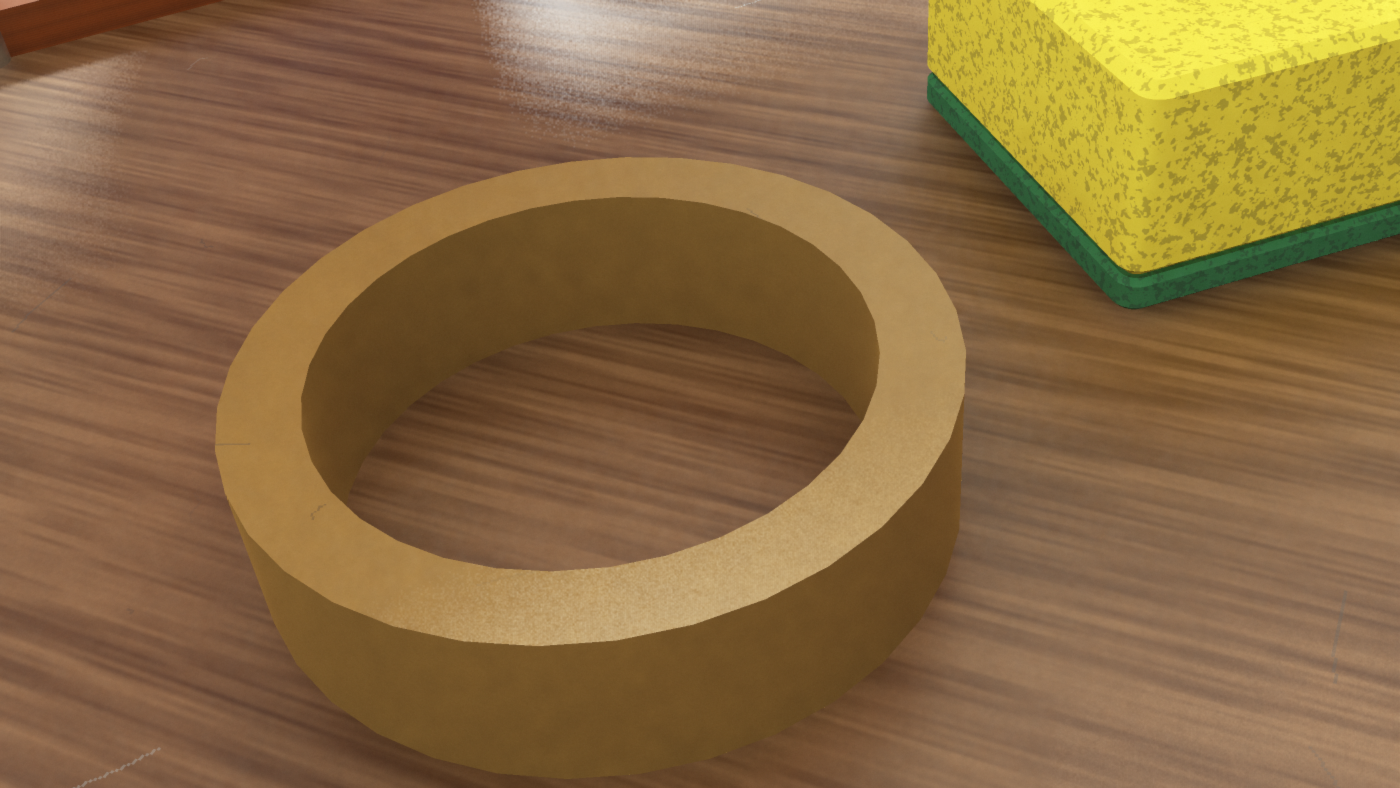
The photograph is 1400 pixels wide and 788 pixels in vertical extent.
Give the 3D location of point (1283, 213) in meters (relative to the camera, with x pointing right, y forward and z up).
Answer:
(0.089, 0.244, 0.027)

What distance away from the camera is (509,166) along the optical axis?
29.4 cm

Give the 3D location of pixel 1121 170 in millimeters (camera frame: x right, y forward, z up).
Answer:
(62, 234, 33)

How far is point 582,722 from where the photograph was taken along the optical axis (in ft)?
0.599

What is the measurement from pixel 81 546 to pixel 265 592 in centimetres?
3.9

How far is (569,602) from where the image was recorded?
0.178 metres

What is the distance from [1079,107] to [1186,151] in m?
0.019

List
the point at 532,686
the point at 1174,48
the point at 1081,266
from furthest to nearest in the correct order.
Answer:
the point at 1081,266 → the point at 1174,48 → the point at 532,686

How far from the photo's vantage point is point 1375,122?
0.782ft

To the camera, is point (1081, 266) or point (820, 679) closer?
point (820, 679)

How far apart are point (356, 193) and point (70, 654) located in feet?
0.357

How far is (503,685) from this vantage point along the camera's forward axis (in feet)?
0.588

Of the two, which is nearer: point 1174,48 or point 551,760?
point 551,760

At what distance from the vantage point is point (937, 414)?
0.197 meters

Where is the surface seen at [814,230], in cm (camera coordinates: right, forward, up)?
(1.6, 22.9, 2.3)

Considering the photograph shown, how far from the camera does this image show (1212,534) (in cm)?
21.1

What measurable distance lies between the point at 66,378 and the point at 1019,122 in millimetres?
159

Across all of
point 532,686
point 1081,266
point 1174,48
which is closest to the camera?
point 532,686

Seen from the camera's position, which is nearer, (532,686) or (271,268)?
(532,686)

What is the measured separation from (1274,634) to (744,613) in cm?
6.9

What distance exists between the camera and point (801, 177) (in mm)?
283

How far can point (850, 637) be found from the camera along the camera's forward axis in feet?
0.624
